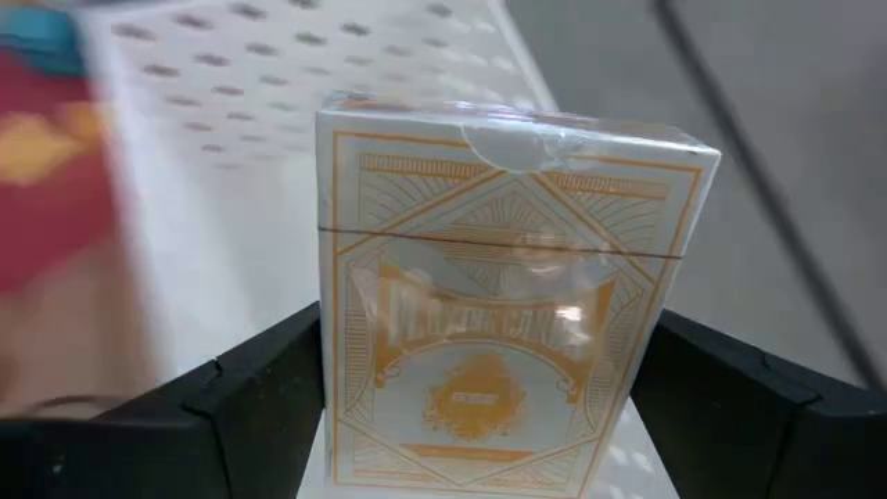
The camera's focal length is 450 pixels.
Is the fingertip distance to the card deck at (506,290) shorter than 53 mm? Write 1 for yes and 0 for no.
1
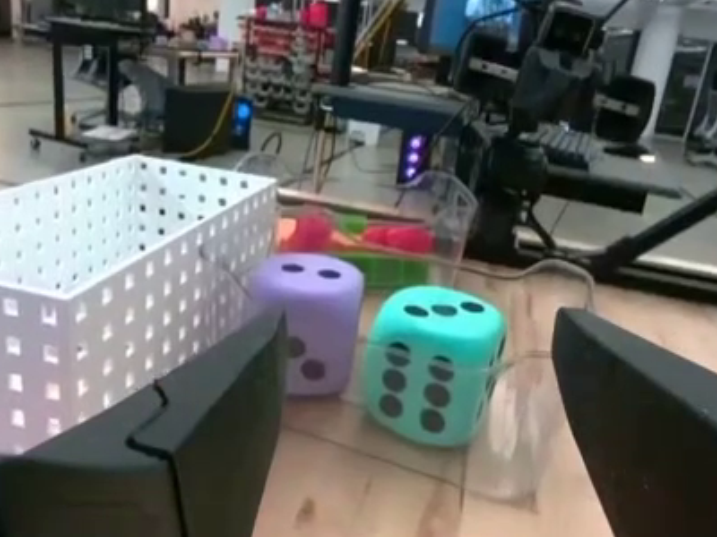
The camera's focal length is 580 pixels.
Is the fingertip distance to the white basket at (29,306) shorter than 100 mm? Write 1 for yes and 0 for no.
0
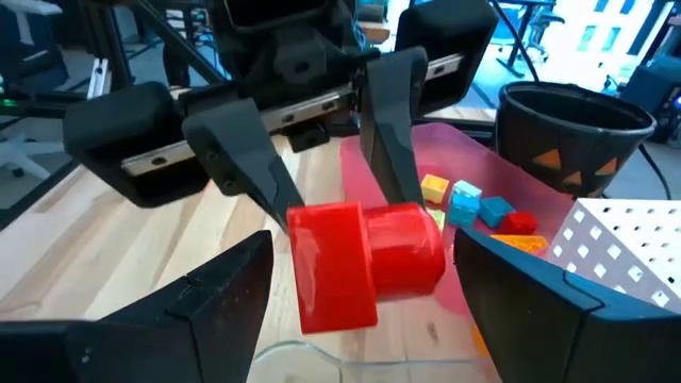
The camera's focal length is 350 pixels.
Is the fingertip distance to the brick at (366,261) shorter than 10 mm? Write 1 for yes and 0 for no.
0
